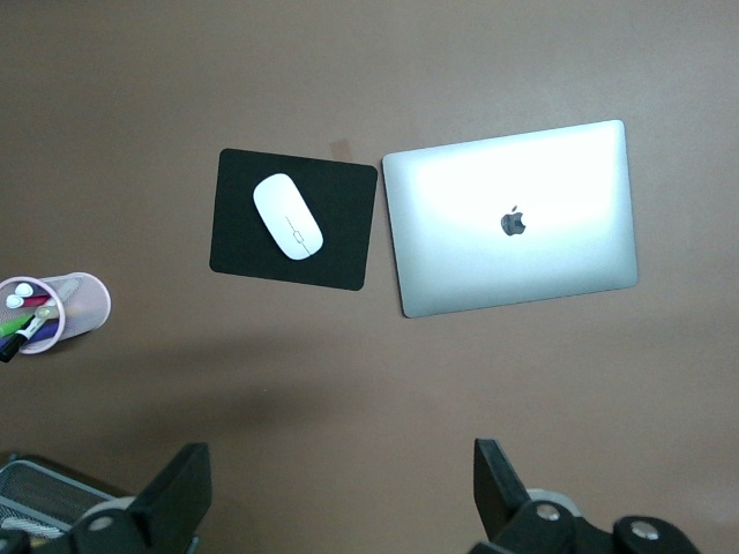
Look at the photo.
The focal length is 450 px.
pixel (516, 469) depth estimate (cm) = 60.0
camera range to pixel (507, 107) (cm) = 55.7
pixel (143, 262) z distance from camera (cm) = 59.3
